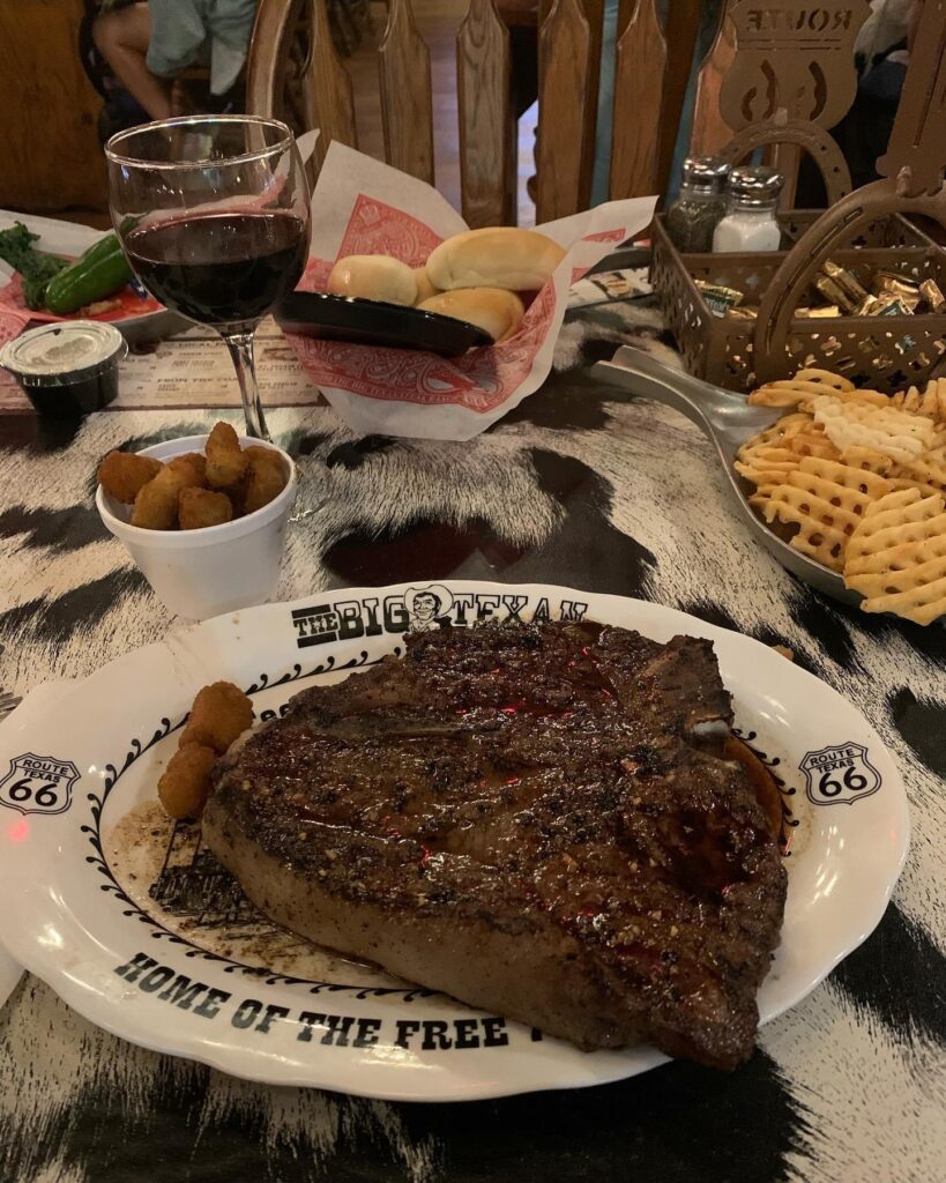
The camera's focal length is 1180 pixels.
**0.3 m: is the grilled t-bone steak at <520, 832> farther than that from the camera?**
yes

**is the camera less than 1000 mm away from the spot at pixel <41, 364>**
yes

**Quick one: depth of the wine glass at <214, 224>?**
60.2 cm

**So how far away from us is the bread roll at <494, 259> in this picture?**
79.1 cm

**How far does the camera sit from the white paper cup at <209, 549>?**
55.1 cm

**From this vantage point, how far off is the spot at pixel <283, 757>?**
46.0 cm

